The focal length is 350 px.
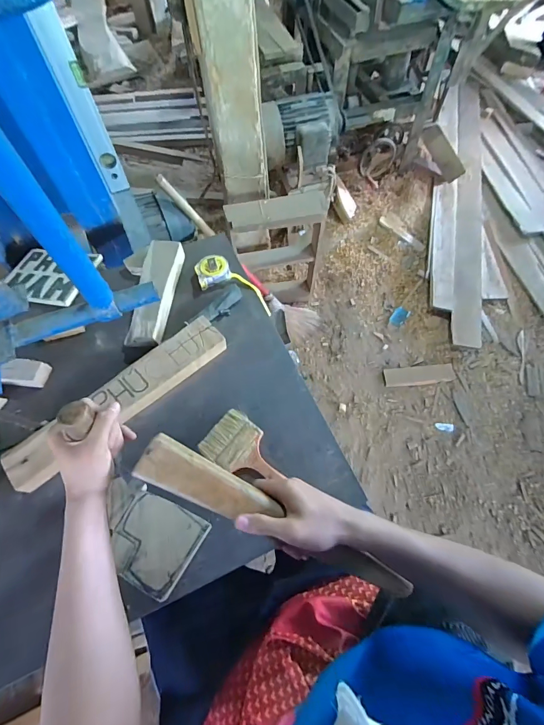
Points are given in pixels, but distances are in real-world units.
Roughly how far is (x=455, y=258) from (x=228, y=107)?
1.275 meters

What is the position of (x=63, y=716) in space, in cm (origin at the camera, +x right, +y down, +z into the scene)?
(-19.0, 32.3, 31.9)

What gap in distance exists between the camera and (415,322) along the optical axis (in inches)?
64.29

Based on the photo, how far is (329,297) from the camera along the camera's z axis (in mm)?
1702

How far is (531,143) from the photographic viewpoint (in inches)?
84.42

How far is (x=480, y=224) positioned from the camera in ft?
5.989

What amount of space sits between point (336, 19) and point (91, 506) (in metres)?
1.833

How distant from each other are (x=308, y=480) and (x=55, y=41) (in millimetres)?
891

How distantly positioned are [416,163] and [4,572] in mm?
2388

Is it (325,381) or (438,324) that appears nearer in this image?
(325,381)

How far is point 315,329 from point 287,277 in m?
0.320

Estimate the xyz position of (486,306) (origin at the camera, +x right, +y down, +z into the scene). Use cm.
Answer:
(101.2, -26.3, 164.7)

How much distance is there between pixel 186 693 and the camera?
18.13 inches

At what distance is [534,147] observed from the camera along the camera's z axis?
6.988 ft

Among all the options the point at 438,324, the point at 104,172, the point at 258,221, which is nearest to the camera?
the point at 104,172

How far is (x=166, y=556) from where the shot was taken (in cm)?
49.3

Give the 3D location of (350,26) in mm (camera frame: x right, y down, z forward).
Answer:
(291, -1252, 1302)

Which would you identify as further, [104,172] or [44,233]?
[104,172]

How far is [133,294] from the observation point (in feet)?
1.431

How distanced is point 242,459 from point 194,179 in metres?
2.086

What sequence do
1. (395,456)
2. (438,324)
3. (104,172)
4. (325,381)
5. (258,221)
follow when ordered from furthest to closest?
(438,324)
(325,381)
(395,456)
(258,221)
(104,172)

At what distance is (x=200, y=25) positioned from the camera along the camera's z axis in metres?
0.857

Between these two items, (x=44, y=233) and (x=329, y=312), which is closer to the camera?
(x=44, y=233)
